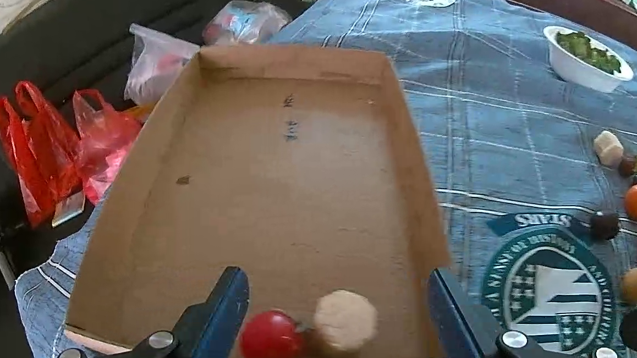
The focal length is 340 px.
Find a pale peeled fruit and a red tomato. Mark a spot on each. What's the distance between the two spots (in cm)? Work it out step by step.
Pale peeled fruit: pixel (345, 320), depth ≈ 15.0 cm
Red tomato: pixel (270, 339), depth ≈ 14.4 cm
Offset across the image ≈ 3.5 cm
Depth offset = 15.0 - 14.4 = 0.6 cm
Straight-line distance = √(offset across the image² + depth offset²) = √(3.5² + 0.6²) = 3.6 cm
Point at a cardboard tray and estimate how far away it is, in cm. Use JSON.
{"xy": [287, 164], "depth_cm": 25.7}
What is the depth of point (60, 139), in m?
0.654
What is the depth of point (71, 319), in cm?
12.6
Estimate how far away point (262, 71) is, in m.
0.337
